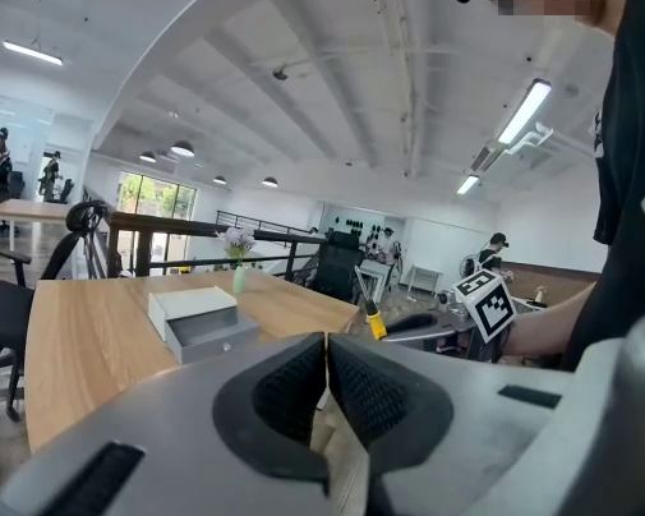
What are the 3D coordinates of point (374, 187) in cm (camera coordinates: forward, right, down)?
(547.6, 158.9, -213.7)

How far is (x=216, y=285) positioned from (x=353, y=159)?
5.669m

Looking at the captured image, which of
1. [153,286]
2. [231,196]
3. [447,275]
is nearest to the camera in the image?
[153,286]

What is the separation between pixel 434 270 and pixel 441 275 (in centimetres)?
23.4

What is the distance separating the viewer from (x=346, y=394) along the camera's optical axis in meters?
0.091

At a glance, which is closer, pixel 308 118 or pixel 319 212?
pixel 308 118

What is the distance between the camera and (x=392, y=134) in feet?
11.772

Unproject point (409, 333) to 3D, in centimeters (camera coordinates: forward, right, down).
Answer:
(25.5, 12.3, 11.0)

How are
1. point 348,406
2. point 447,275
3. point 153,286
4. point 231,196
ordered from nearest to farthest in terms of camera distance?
point 348,406 < point 153,286 < point 447,275 < point 231,196

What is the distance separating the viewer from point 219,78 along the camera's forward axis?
2495mm

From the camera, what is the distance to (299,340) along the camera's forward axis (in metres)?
0.100

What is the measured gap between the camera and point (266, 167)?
20.259 feet

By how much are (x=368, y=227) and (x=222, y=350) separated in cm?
568.8

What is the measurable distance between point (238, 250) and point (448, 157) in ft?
16.053

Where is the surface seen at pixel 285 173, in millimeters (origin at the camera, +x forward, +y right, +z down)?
(6052, -1259, -2846)

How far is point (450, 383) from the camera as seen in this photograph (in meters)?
0.053

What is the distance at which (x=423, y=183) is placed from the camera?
5037 mm

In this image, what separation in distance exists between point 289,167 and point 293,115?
2.492 metres

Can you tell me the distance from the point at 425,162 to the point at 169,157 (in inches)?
305.48

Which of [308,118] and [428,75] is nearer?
[428,75]

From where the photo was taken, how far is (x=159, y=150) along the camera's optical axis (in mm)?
4412

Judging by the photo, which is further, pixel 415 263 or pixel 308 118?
pixel 415 263

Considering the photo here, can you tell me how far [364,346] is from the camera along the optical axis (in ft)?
0.327
